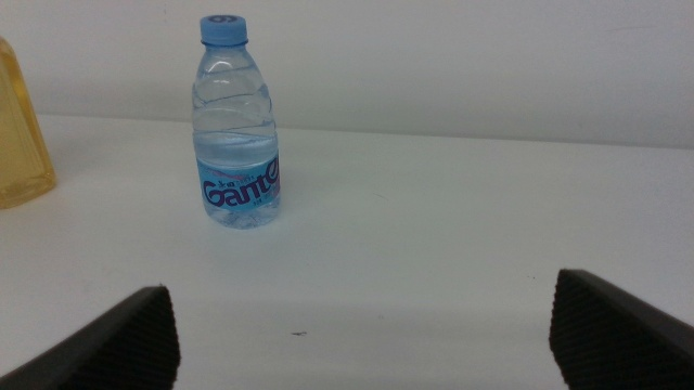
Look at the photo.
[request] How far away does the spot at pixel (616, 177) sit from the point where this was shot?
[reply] 53 cm.
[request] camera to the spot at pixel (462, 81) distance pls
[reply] 62 cm.
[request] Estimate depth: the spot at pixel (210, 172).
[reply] 37 cm.
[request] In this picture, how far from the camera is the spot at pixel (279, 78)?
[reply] 61 cm.
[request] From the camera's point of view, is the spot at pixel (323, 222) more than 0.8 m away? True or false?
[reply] False.
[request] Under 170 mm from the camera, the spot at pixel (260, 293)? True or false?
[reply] False.
